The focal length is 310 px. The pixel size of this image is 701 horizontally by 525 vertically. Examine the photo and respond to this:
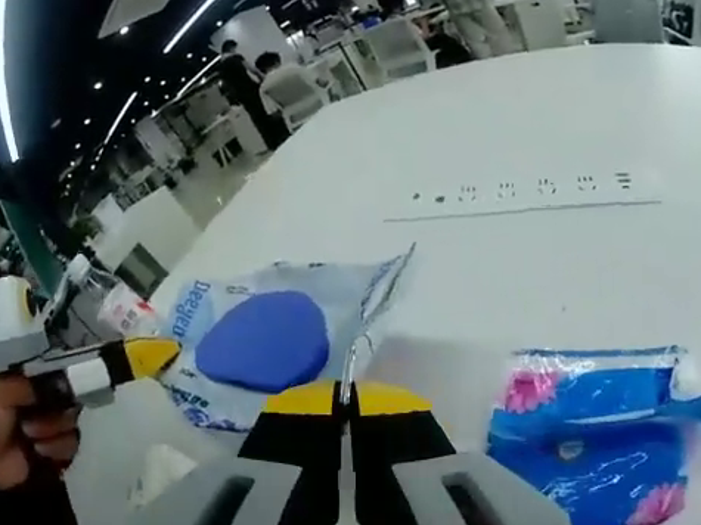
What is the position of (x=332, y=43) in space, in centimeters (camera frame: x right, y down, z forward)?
(-18.0, -236.6, 277.1)

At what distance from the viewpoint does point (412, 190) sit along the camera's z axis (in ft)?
1.153

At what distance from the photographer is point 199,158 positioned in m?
4.741

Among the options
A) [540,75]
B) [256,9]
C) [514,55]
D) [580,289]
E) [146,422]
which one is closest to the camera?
[580,289]

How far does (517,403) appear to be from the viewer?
150 mm

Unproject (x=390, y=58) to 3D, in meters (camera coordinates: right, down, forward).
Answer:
(0.312, -1.546, 1.990)

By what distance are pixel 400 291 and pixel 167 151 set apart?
19.186ft

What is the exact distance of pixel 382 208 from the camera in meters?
0.356

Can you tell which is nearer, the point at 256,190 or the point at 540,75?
the point at 540,75

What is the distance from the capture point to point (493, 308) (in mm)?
203

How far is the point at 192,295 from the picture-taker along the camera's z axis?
24.4 cm

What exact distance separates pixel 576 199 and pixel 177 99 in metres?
5.931

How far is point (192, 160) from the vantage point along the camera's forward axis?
489.7 centimetres

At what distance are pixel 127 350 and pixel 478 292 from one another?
0.845 ft

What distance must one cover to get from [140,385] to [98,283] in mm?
169

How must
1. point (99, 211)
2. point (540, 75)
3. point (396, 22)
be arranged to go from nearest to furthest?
point (540, 75), point (396, 22), point (99, 211)

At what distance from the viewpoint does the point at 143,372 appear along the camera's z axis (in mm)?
174

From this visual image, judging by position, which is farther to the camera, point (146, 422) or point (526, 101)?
point (526, 101)

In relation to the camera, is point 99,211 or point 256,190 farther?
point 99,211

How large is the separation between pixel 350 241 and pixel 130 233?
183.3cm

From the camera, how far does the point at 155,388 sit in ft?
1.041

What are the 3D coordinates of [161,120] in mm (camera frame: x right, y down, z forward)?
(-3360, -2508, 4388)

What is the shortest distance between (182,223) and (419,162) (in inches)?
71.51
